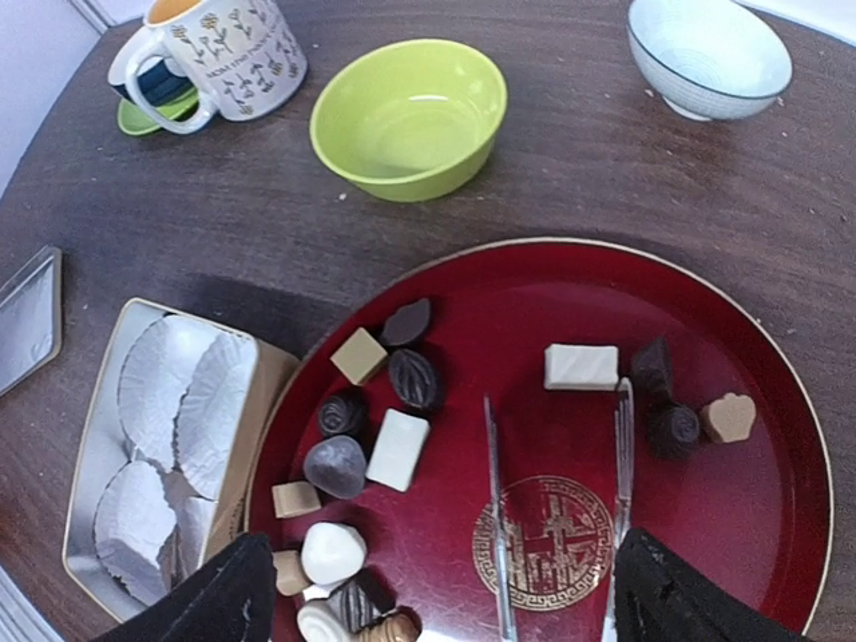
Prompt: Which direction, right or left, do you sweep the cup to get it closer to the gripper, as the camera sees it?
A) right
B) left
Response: A

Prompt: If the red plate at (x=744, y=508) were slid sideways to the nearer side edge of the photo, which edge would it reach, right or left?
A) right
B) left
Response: A

